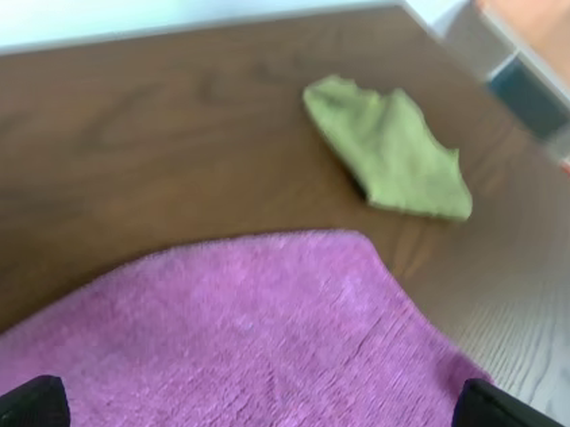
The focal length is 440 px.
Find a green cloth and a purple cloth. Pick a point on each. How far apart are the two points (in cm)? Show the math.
Green cloth: pixel (372, 127), depth ≈ 48.4 cm
Purple cloth: pixel (258, 369), depth ≈ 31.0 cm
Difference in the image plane ≈ 25.1 cm
Depth difference = 48.4 − 31.0 = 17.4 cm
Straight-line distance = √(difference in the image plane² + depth difference²) = √(25.1² + 17.4²) = 30.5 cm
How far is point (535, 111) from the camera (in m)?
1.05
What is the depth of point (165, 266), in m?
0.32
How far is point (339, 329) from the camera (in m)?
0.36
